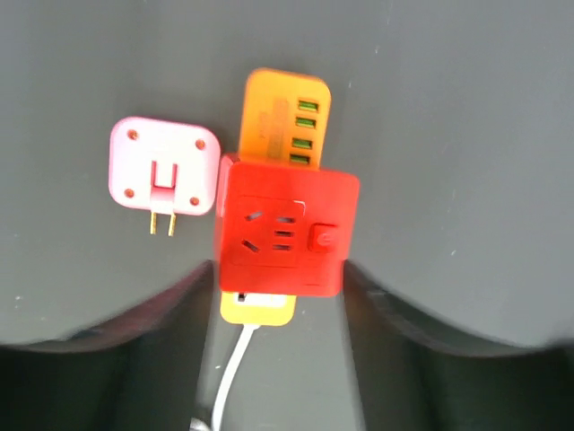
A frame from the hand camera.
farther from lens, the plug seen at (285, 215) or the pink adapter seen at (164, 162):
the pink adapter
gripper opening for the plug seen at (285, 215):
6.1 centimetres
